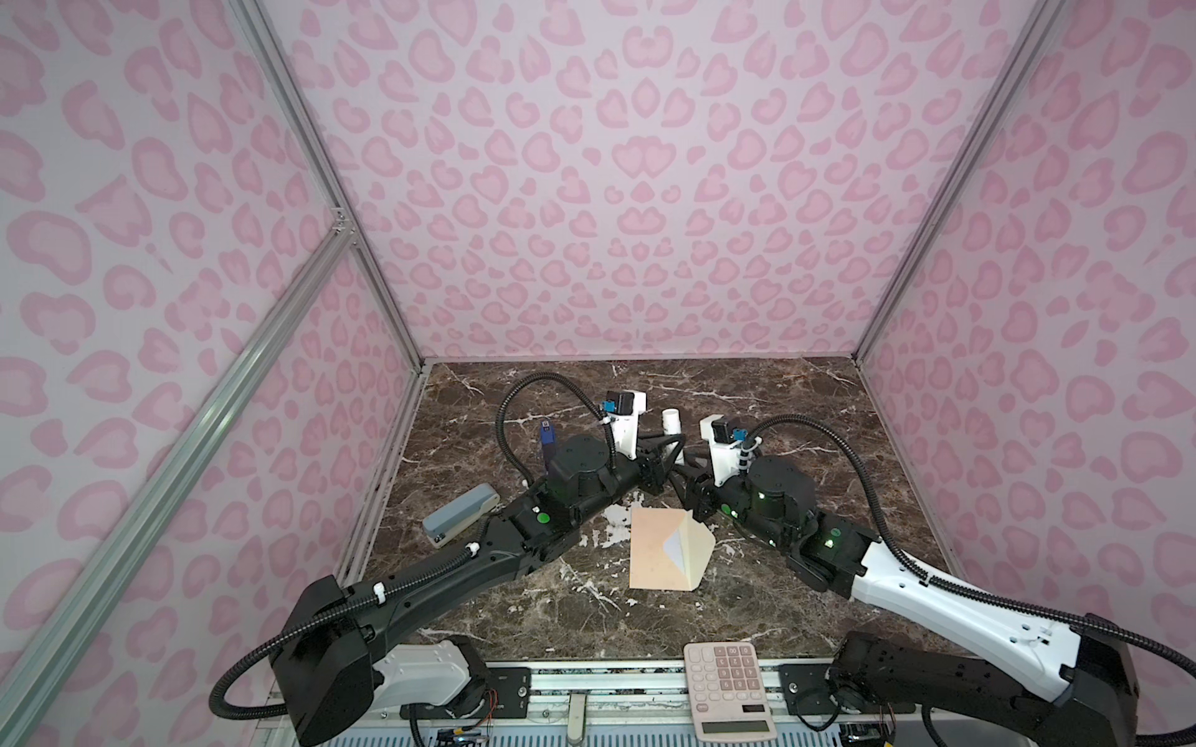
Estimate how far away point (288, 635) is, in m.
0.385
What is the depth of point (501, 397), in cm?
115.8
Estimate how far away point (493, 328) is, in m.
1.197
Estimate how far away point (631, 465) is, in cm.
63.1
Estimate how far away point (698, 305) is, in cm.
115.3
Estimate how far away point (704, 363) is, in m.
1.225
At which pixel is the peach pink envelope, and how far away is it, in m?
(669, 551), 0.902 m
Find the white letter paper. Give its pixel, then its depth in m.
(671, 545), 0.902 m
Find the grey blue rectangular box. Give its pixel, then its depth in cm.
(440, 526), 87.7 cm
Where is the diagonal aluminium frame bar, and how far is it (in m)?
(253, 366), 0.681 m
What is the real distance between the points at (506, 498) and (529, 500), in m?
0.410
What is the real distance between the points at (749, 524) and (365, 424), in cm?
87.5
